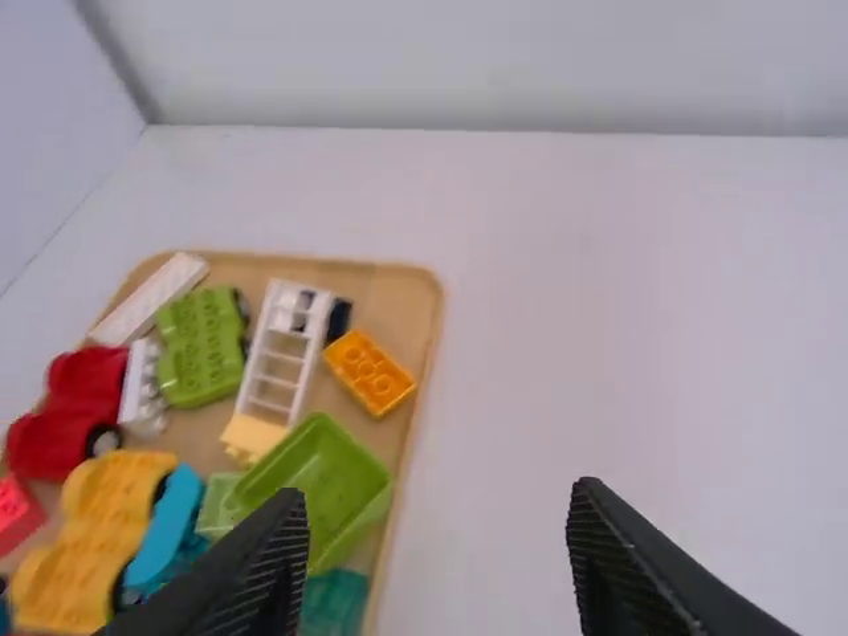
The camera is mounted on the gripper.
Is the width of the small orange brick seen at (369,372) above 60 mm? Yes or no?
no
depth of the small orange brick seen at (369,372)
338 mm
